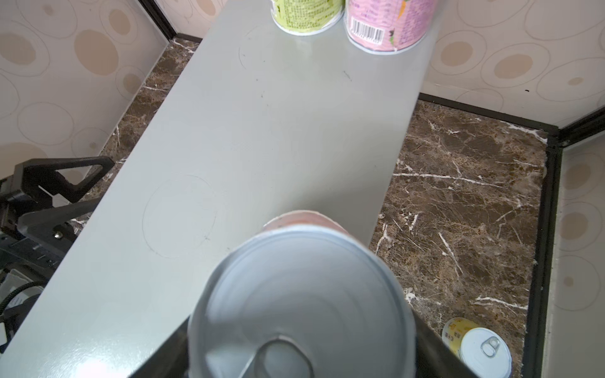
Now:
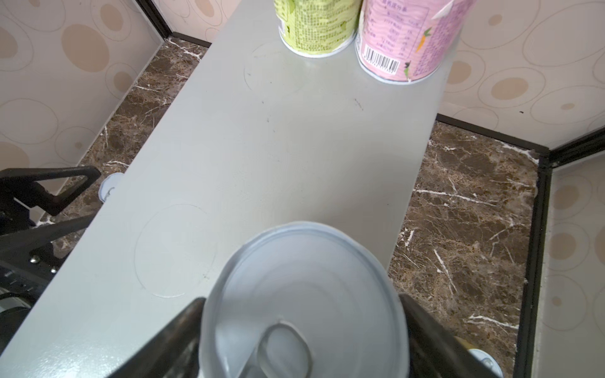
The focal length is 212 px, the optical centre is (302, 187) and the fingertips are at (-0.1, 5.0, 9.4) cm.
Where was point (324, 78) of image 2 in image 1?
[315, 55]
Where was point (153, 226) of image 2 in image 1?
[160, 196]
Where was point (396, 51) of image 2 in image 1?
[380, 19]
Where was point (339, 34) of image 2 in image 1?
[326, 10]
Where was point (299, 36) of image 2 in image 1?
[289, 14]
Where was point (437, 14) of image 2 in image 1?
out of view
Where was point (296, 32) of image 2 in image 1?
[285, 11]
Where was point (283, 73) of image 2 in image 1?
[275, 52]
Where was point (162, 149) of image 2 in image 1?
[166, 128]
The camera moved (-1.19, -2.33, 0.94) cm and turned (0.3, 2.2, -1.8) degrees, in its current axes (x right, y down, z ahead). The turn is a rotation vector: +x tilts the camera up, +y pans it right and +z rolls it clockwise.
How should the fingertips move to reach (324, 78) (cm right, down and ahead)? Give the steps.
Same point in image 1: (315, 55)
Lens distortion: small
With the camera's turn undone = (315, 55) rotated by (-0.3, -2.2, 1.8) degrees = (311, 57)
Disparity in y = 57 - 78 = -21 px
Pixels from centre = 57 - 187 = -130 px
Depth = (focal length · move down - pixels from centre · move ahead) / disparity = (212 · (-2.33) - (-130) · 0.94) / (-21) = (-493.96 - (-122.2)) / (-21) = -371.76 / (-21) = 17.7 cm
Right of the camera ≈ 1.9 cm
Down from the camera ≈ -8.5 cm
Offset = (right, down, depth) - fingertips = (1.9, -8.5, 17.7) - (-0.1, 5.0, 9.4) = (2.0, -13.5, 8.3) cm
Would the fingertips close on that exact spot? no
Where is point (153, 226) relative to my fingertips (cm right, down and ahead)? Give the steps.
Same point in image 1: (160, 196)
Lens distortion: small
With the camera's turn undone = (160, 196) rotated by (-0.3, -2.2, 1.8) degrees = (148, 193)
Disparity in y = 193 - 226 = -33 px
Pixels from centre = 193 - 187 = 6 px
Depth = (focal length · move down - pixels from centre · move ahead) / disparity = (212 · (-2.33) - 6 · 0.94) / (-33) = (-493.96 - 5.64) / (-33) = -499.6 / (-33) = 15.1 cm
Right of the camera = (x - centre x) · depth / focal length = (153 - 302) · 15.1 / 212 = -10.6 cm
Down from the camera = (y - centre y) · depth / focal length = (226 - 187) · 15.1 / 212 = 2.8 cm
Offset = (right, down, depth) - fingertips = (-10.6, 2.8, 15.1) - (-0.1, 5.0, 9.4) = (-10.5, -2.2, 5.7) cm
Would the fingertips close on that exact spot? no
